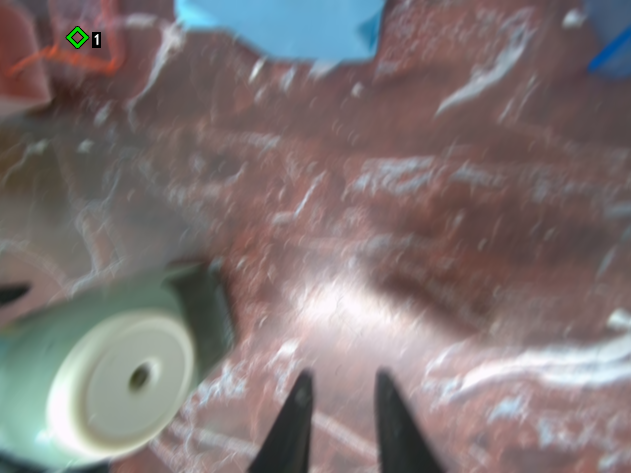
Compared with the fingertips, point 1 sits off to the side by six inches to the left.
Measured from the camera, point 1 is six inches away.
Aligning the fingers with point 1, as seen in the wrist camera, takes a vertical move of five inches up.
